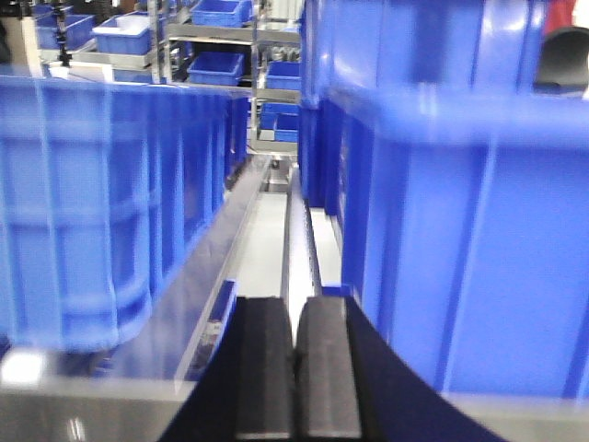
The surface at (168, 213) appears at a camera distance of 36 centimeters.
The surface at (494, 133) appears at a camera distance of 19 centimeters.
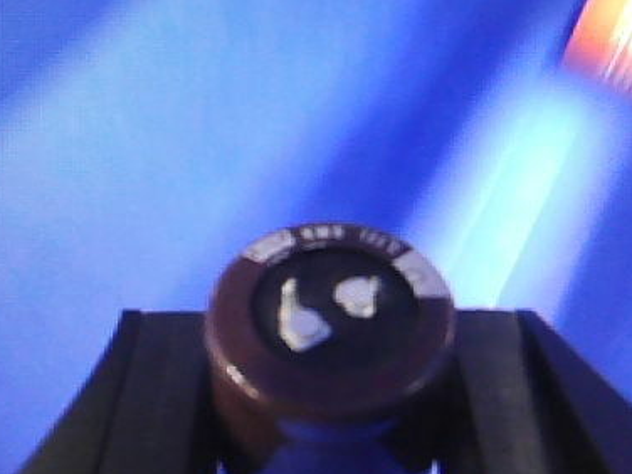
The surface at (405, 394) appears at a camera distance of 9 centimeters.
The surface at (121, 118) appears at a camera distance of 36 centimeters.
